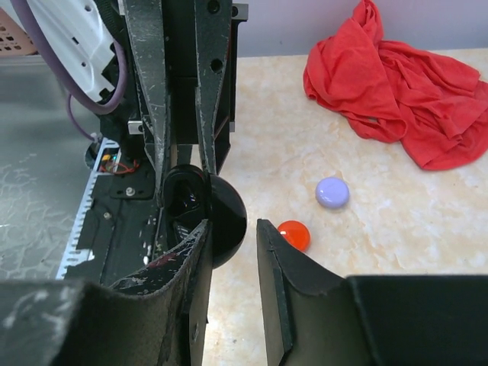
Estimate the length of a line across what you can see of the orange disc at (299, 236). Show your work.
Real span ~ 4.6 cm
Opposite edges: (284, 222), (308, 245)
Span in the image = sqrt((308 - 284)**2 + (245 - 222)**2) = 33 px
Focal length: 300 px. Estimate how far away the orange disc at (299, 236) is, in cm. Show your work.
Distance = focal length * real span / span in the image = 300 * 4.6 / 33 = 41.8 cm
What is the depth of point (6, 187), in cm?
49.9
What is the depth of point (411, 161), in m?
0.49
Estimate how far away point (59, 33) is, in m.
0.34
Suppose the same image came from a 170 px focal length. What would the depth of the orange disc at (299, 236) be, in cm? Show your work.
Distance = focal length * real span / span in the image = 170 * 4.6 / 33 = 23.7 cm
